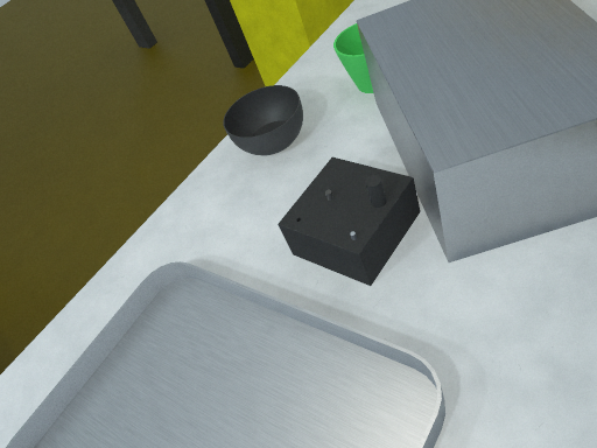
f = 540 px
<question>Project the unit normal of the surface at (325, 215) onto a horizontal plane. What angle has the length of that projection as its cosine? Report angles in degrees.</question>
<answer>90 deg.</answer>
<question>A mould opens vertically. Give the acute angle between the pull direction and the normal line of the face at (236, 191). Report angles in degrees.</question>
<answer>0 deg.</answer>
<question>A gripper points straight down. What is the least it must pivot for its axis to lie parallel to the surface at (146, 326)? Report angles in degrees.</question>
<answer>90 deg.</answer>
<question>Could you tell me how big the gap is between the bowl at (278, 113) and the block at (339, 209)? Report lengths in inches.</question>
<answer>3 inches.</answer>
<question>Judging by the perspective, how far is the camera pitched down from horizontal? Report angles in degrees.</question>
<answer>45 deg.</answer>
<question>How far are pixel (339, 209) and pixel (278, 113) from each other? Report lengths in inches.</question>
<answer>9 inches.</answer>
